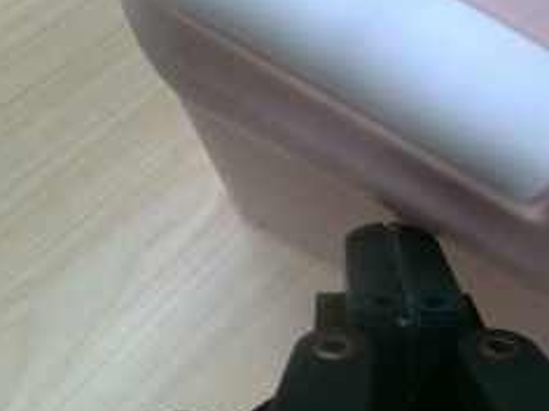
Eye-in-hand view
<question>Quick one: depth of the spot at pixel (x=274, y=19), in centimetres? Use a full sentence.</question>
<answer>Measured from the camera, the spot at pixel (x=274, y=19) is 8.0 centimetres away.</answer>
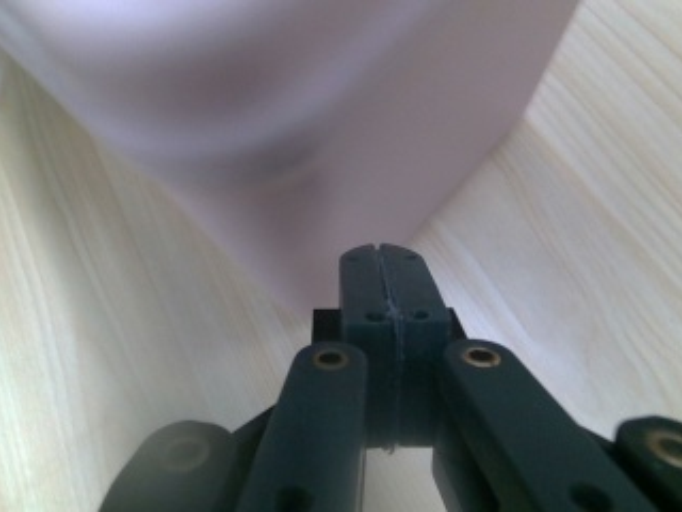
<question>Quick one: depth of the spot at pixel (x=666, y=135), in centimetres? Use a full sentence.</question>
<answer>Measured from the camera, the spot at pixel (x=666, y=135) is 20.5 centimetres away.</answer>
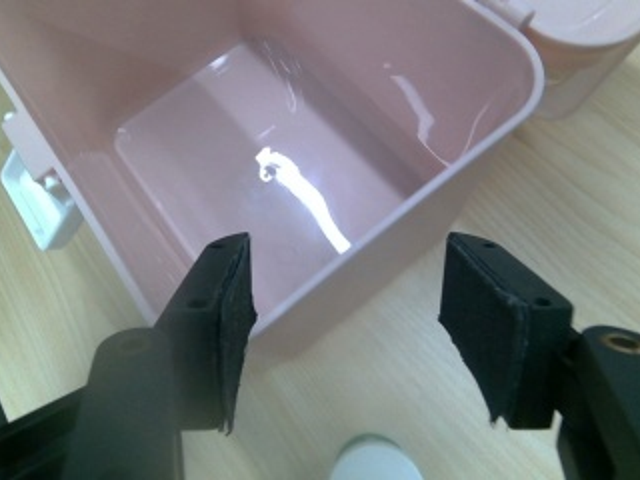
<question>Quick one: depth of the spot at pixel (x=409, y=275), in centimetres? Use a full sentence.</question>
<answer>Measured from the camera, the spot at pixel (x=409, y=275) is 25.8 centimetres away.</answer>
